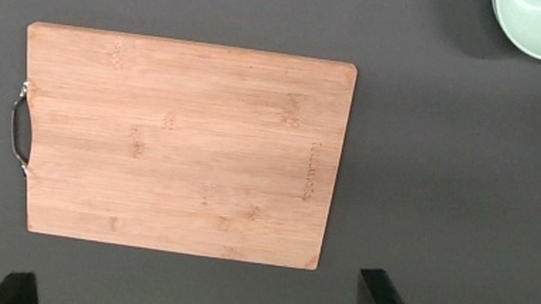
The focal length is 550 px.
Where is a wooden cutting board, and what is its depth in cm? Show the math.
Position in the image: (175, 146)
Endpoints: (32, 126), (336, 167)
Apparent size = sqrt((336 - 32)^2 + (167 - 126)^2) = 307 px
Physical size ≈ 32.4 cm
Distance from the camera = focal length * physical size / apparent size = 550 * 32.4 / 307 = 58.0 cm
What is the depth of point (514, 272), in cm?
61.8
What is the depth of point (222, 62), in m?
0.55
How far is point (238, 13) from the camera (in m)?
0.54
